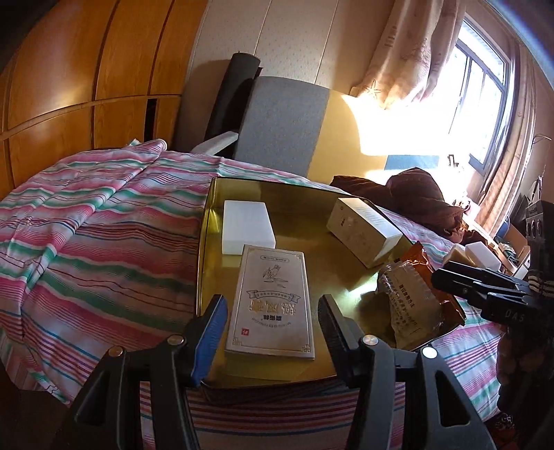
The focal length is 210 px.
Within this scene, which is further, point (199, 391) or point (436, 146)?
point (436, 146)

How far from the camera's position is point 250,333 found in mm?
114

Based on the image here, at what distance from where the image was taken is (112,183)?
29.5 centimetres

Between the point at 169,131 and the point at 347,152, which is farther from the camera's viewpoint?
the point at 169,131

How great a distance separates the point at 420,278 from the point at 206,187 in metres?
0.34

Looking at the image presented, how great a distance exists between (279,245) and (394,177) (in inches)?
20.99

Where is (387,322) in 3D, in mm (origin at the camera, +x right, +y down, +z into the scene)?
(128, 89, 198)

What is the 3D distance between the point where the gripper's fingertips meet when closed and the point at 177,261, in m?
0.13

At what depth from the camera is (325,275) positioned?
24.6cm

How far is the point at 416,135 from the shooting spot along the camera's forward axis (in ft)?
2.88

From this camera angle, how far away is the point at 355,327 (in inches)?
3.41

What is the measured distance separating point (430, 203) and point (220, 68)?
4.311 ft

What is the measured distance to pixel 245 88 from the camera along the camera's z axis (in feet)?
2.96

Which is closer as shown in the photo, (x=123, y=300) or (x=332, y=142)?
(x=123, y=300)

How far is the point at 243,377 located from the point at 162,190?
1.044 ft

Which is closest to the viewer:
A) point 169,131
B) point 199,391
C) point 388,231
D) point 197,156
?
point 199,391

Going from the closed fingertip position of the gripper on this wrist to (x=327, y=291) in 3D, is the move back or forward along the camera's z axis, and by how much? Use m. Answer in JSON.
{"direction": "forward", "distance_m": 0.093}

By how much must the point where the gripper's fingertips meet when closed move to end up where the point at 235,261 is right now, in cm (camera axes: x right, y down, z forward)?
(-4.0, -1.4, 10.0)

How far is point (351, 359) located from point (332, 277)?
17.9cm

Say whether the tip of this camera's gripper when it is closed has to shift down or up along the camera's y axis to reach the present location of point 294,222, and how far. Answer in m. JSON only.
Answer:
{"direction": "up", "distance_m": 0.065}

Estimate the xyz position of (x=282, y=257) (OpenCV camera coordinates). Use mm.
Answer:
(8, 12, 171)

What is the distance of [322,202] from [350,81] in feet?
3.76

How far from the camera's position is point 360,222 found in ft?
0.86

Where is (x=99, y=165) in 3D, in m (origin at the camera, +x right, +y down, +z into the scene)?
(-0.415, -0.184, 0.359)

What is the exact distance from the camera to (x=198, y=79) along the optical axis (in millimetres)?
992

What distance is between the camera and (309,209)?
0.35m

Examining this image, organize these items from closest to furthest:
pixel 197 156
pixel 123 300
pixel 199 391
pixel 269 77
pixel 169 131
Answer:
pixel 199 391, pixel 123 300, pixel 197 156, pixel 269 77, pixel 169 131
